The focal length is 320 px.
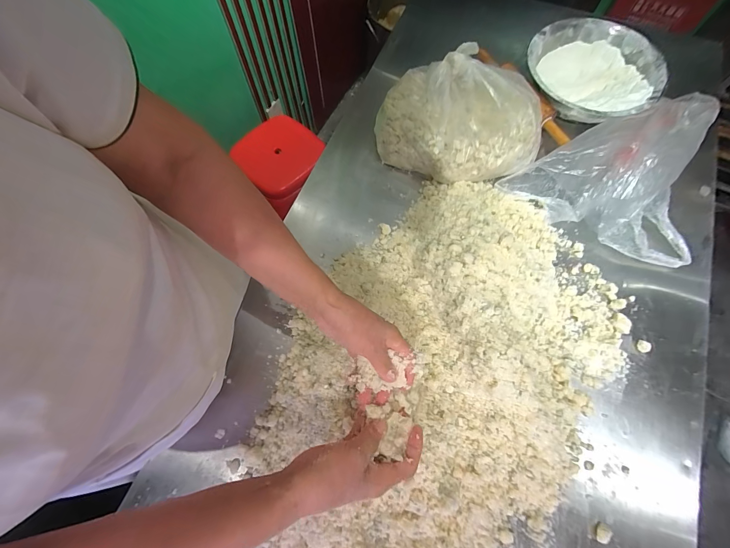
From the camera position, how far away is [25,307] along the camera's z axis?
14.3 centimetres

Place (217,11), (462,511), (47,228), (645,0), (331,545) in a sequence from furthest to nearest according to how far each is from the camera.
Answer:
(645,0) > (217,11) > (462,511) > (331,545) > (47,228)

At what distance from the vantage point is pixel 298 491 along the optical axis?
0.296 meters

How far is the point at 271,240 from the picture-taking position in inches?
13.22

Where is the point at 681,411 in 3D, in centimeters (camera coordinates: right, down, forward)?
(51.7, 22.4, 51.8)

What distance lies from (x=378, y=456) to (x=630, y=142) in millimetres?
660

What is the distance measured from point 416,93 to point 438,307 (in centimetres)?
44.5

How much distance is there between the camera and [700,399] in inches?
20.63

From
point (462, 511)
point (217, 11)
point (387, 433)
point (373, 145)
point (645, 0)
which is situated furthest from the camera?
point (645, 0)

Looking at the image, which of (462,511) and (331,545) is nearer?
(331,545)

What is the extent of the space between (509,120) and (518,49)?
75.2 cm

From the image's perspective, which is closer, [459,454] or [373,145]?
[459,454]

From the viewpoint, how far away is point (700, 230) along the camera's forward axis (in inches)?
25.34

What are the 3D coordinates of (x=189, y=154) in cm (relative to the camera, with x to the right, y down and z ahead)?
(-17.0, -11.6, 30.7)

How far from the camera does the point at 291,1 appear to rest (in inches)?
46.43

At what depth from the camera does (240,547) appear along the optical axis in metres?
0.267

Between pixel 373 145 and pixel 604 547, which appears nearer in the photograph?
pixel 604 547

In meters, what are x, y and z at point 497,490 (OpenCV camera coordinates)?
(0.193, 0.316, 0.462)

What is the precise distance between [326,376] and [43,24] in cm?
43.2

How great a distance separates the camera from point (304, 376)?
49.9 centimetres

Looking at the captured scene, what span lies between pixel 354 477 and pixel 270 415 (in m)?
0.236

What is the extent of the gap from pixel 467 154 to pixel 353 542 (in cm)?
63.7

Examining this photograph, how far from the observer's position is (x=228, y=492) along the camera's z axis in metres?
0.302
